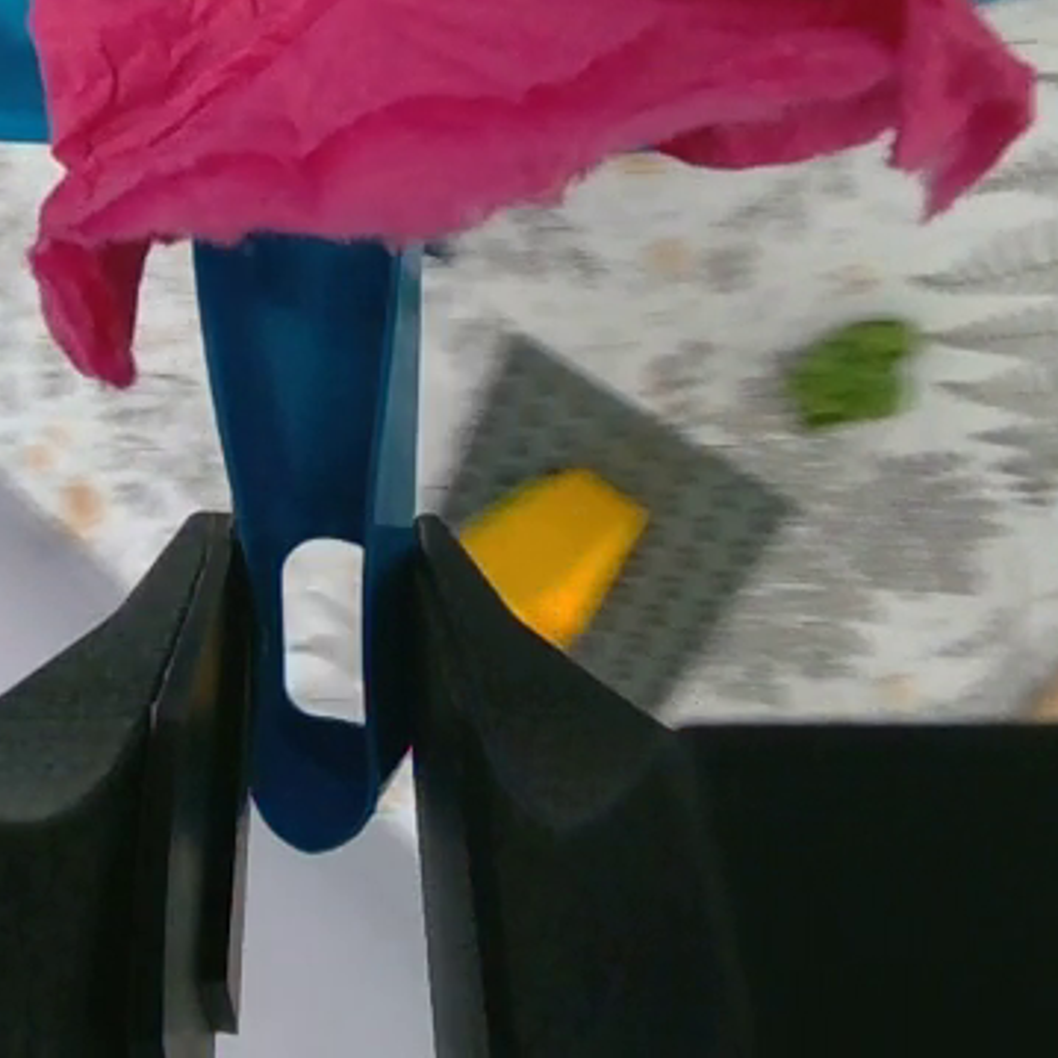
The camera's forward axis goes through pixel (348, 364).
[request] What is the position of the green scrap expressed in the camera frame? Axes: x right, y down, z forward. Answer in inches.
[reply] 6.8, 0.1, 17.0
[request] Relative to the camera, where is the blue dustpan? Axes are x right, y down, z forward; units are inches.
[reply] -0.2, 0.1, 4.9
